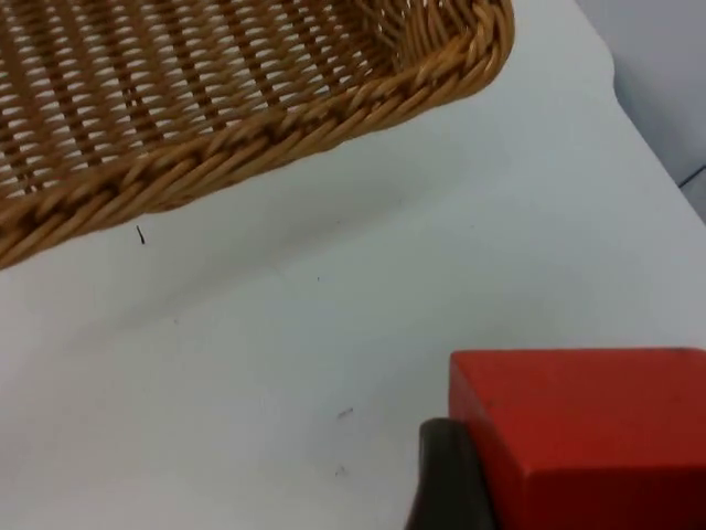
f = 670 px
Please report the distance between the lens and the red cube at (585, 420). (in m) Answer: 0.093
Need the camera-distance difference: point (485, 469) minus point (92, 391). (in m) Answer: -0.322
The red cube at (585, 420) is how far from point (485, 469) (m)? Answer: 0.016
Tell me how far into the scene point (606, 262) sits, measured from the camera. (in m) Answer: 0.530
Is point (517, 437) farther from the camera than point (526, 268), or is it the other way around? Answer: point (526, 268)
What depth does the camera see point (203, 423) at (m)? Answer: 0.425
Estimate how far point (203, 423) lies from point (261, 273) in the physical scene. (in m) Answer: 0.110
